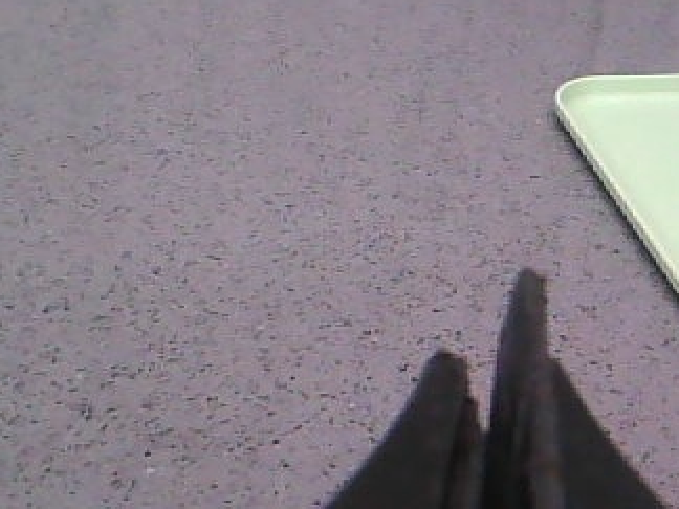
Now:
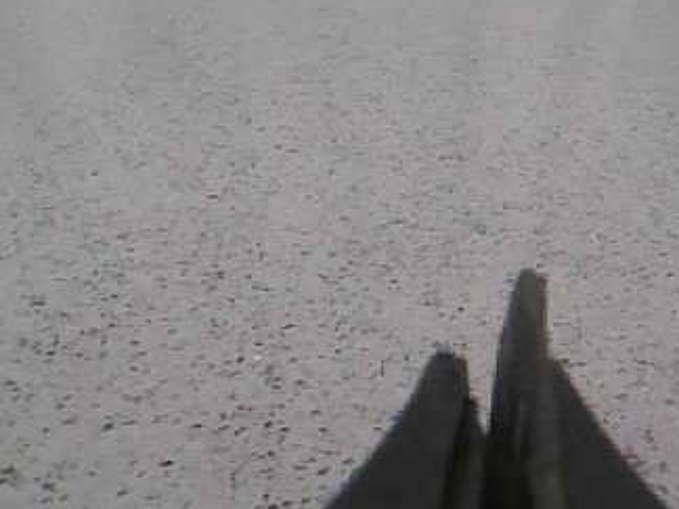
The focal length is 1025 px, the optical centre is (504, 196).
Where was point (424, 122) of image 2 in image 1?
[26, 253]
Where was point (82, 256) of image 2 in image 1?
out of view
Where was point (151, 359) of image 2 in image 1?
out of view
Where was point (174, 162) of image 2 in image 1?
out of view
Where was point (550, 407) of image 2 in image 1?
on the gripper
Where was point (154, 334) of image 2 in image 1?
out of view
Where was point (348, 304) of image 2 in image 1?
out of view
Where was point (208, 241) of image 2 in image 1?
out of view
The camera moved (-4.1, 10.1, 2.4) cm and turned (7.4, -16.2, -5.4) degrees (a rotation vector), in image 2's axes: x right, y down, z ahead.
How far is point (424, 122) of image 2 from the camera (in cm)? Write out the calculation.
Match in image 1: (26, 253)
Lens distortion: small
Corrected for the turn = (26, 253) rotated by (-7.4, 16.2, 5.4) degrees = (333, 348)
Parallax in y = 348 - 122 = 226 px
Pixels from centre = 348 - 196 = 152 px
Depth = (focal length · move down - pixels from centre · move ahead) / parallax = (1025 · 10.1 - 152 · 2.4) / 226 = (10352.5 - 364.8) / 226 = 9987.7 / 226 = 44.2 cm
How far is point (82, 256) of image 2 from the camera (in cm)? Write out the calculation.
Match in image 1: out of view, so can't triangulate
Estimated depth ≈ 31.9 cm
